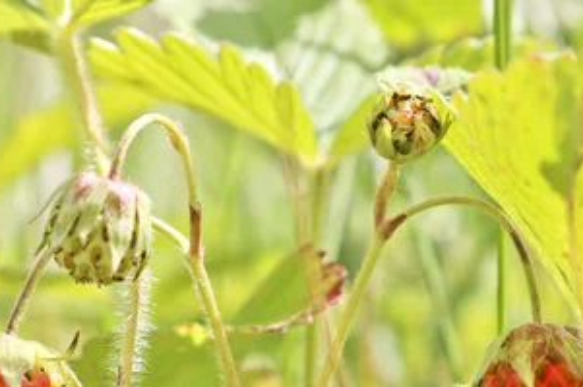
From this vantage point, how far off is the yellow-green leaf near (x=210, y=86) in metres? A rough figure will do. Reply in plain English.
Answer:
It's roughly 0.20 m from the lens.
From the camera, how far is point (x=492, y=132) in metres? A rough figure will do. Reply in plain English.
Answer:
I'd estimate 0.16 m.
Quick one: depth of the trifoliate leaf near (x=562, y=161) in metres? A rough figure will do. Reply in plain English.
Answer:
0.16 m from the camera.
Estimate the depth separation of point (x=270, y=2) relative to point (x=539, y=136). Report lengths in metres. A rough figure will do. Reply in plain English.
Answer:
0.12 m, approximately.
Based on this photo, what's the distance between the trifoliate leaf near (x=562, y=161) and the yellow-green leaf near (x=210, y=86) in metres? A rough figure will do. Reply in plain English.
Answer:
~0.05 m
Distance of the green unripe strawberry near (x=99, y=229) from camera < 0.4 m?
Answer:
Yes.
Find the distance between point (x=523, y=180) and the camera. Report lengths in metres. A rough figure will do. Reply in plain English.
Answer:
Estimated at 0.16 m.
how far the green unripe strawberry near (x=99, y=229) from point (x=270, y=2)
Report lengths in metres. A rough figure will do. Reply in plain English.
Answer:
Somewhere around 0.12 m.
